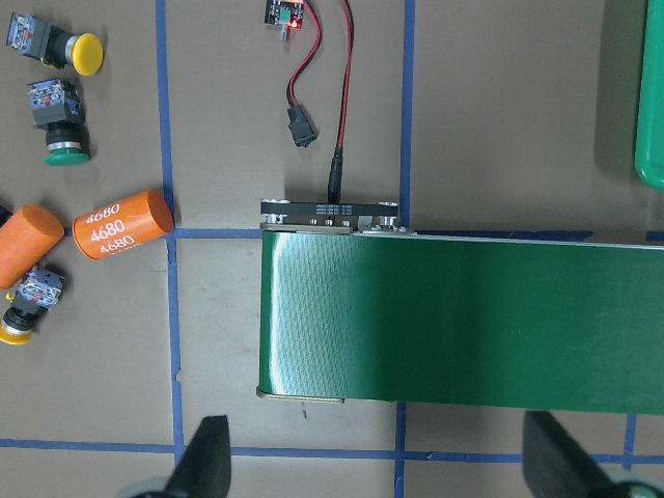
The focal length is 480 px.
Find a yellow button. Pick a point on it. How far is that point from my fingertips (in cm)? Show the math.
Where the fingertips would meet: pixel (372, 423), depth ≈ 16.0 cm
Yellow button: pixel (86, 51), depth ≈ 45.3 cm
Forward = object depth - fingertip depth = 45.3 - 16.0 = 29.3 cm
Right of the fingertips ≈ -24.7 cm
Down from the fingertips ≈ -24.6 cm
Total distance = sqrt(forward^2 + right^2 + down^2) = sqrt(29.3^2 + (-24.7)^2 + (-24.6)^2) = 45.5 cm
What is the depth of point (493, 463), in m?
0.51
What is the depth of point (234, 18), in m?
0.46
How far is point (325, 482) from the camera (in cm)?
52.4
